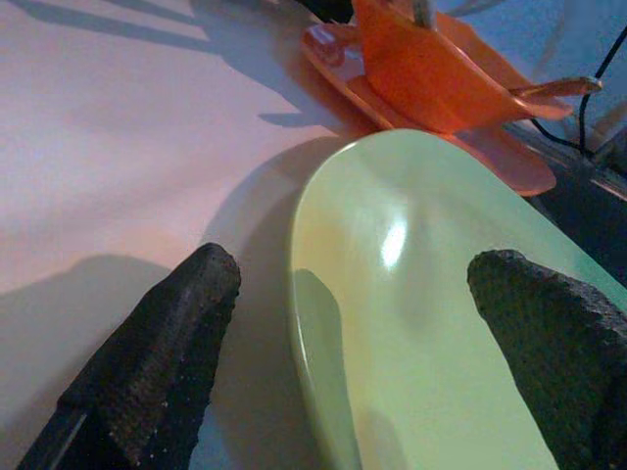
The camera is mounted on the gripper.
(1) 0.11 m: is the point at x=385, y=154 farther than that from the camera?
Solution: Yes.
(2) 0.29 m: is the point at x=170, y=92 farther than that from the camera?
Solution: No.
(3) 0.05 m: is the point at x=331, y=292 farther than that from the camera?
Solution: Yes.
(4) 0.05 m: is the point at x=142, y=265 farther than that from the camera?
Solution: Yes.
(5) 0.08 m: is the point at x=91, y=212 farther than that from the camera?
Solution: Yes.
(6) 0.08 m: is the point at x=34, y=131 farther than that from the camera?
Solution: Yes.
